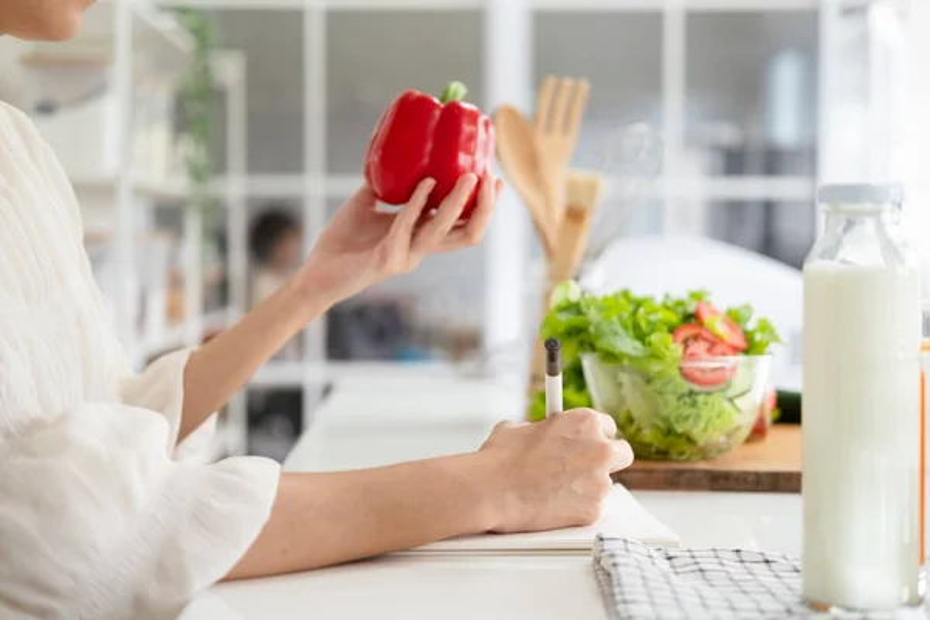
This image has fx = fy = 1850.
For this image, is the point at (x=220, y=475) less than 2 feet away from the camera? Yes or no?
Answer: No.
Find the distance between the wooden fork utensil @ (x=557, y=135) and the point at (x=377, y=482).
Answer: ~2.5 feet.
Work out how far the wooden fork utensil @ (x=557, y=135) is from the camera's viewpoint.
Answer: ~6.2 feet.
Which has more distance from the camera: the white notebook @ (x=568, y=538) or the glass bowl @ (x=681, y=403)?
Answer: The glass bowl.
